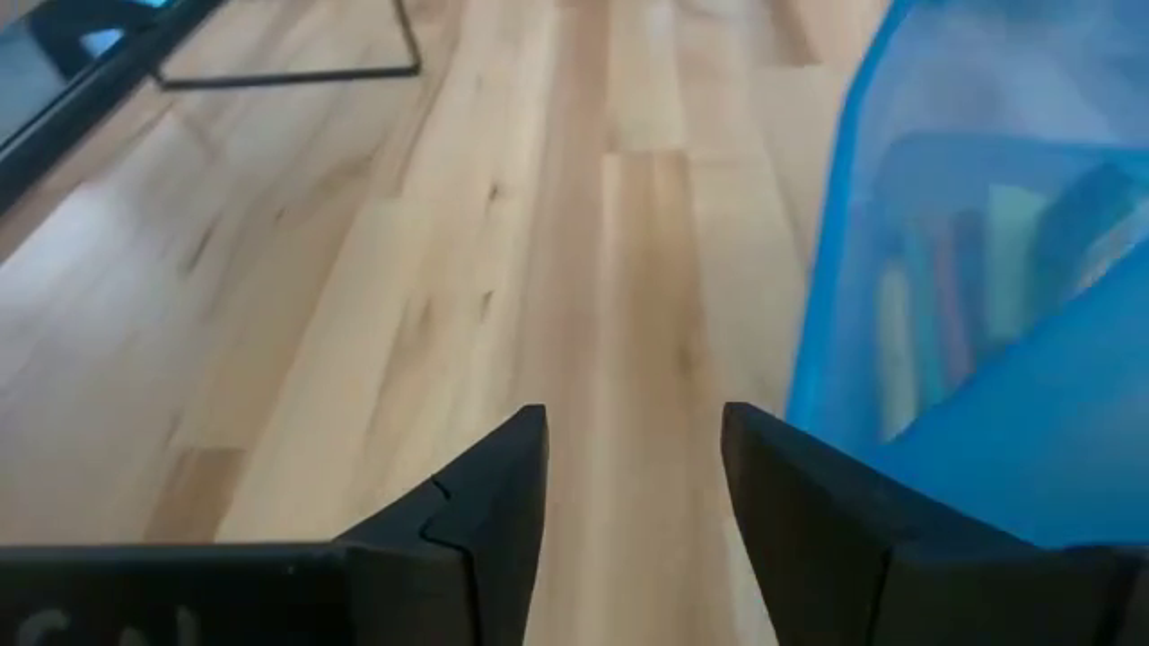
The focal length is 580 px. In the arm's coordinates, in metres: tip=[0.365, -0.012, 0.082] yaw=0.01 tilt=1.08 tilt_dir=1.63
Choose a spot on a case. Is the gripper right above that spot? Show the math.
Case: at (972, 323)
Where the gripper would land: (641, 587)
Offset right in the image ≈ 0.132 m
Offset up in the image ≈ 0.088 m
Image right, in the arm's axes = (cos(yaw), sin(yaw)) = (cos(0.01), sin(0.01)) = (1.000, 0.010)
Image up, in the arm's axes = (-sin(yaw), cos(yaw)) = (-0.010, 1.000)
Move = offset right × image right + offset up × image up = 0.132 × (1.000, 0.010) + 0.088 × (-0.010, 1.000) = (0.131, 0.089) m
New position = tip + move = (0.365, -0.012) + (0.131, 0.089) = (0.496, 0.077) m
Distance to move = √(0.131² + 0.089²) = 0.158 m
Lined up (within 0.02 m)? 0.158 ≥ 0.02, so no
